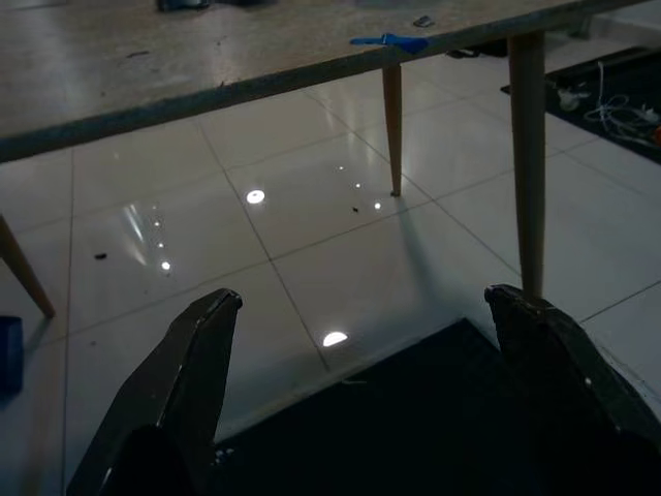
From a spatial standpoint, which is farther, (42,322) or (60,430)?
(42,322)

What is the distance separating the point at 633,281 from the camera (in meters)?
1.045

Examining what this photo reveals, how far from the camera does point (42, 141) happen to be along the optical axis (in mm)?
319

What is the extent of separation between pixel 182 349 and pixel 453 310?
1.000 metres

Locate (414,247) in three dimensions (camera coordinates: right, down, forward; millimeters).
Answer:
(226, 2, 1185)

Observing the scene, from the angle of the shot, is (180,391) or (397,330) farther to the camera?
(397,330)

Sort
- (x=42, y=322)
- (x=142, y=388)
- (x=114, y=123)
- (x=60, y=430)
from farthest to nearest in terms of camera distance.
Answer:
1. (x=42, y=322)
2. (x=60, y=430)
3. (x=114, y=123)
4. (x=142, y=388)

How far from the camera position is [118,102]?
0.338 metres

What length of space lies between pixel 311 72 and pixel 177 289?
2.993ft

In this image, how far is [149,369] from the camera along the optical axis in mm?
74

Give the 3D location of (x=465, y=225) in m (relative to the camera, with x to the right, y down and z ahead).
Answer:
(0.383, -0.061, 1.235)

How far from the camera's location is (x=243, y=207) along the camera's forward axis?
137.5cm

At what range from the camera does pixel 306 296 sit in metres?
1.086

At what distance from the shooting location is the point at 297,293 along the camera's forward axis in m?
1.094

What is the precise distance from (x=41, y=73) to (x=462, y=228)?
104.8 cm

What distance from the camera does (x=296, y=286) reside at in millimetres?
1113

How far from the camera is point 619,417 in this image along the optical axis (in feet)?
0.211

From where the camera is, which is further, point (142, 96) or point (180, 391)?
point (142, 96)

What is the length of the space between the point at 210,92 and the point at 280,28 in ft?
0.504

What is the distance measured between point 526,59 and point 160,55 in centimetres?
46.1

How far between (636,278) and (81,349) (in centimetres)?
136.3

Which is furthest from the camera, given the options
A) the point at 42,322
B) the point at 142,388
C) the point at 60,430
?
the point at 42,322

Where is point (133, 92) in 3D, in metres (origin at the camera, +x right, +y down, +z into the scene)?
(-0.165, -0.127, 0.351)
